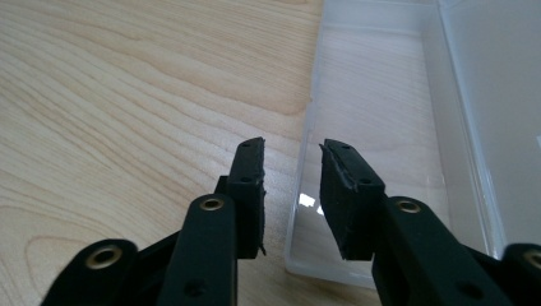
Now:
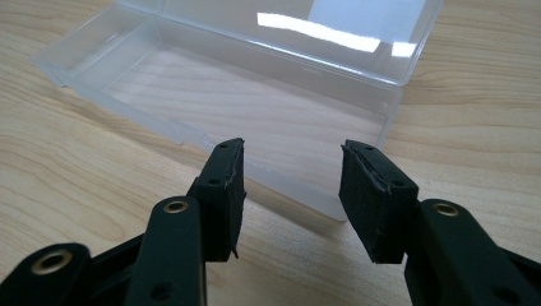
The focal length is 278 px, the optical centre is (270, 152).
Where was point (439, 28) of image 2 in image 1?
out of view
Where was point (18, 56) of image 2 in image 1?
[103, 92]
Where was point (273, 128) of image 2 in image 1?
hidden
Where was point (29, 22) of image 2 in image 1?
[115, 43]
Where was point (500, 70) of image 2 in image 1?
out of view
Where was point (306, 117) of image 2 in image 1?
hidden
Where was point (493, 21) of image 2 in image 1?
out of view
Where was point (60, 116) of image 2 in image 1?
[161, 199]
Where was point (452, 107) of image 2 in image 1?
out of view
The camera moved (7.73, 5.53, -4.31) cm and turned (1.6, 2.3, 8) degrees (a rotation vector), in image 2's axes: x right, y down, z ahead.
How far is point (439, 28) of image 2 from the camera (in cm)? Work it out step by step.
Match in image 1: out of view, so can't triangulate
Estimated depth ≈ 19.3 cm
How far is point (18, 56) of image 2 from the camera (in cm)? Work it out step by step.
Match in image 1: (103, 92)
Lens distortion: small
Without the rotation = (103, 92) rotated by (-1.6, -2.3, -8) degrees = (82, 124)
Disparity in y = 124 − 56 = 68 px
Pixels from centre = 124 − 152 = -28 px
Depth = (focal length × move down − pixels from centre × move ahead) / disparity = (278 × 5.53 − (-28) × (-4.31)) / 68 = (1537.34 − 120.68) / 68 = 1416.66 / 68 = 20.8 cm
